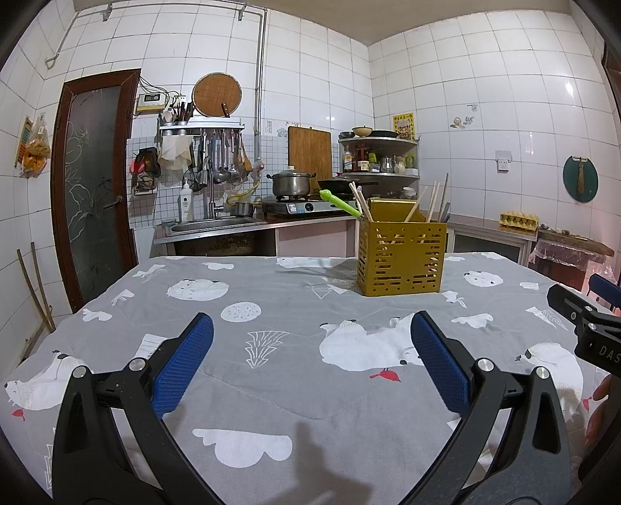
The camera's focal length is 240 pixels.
Query: How far is the yellow slotted utensil holder at x=402, y=257 from me, looking through this camera, in inches? Roughly is fine.
Result: 15
Query: What's the range from the camera to the green-handled utensil at x=340, y=203, in inches? Roughly is fine.
Result: 16
Query: If I'm looking through this camera, how far away is pixel x=438, y=148, in inches? Roughly is fine.
Result: 70
Query: Is pixel x=256, y=406 nearer the camera than pixel x=303, y=332, or is it the reverse?
Result: pixel x=256, y=406
Query: please estimate depth for pixel x=260, y=280
(Unit: inches) Roughly is fine.
Result: 18
Query: What is the depth value of pixel x=443, y=136, in inches? Roughly is fine.
Result: 68
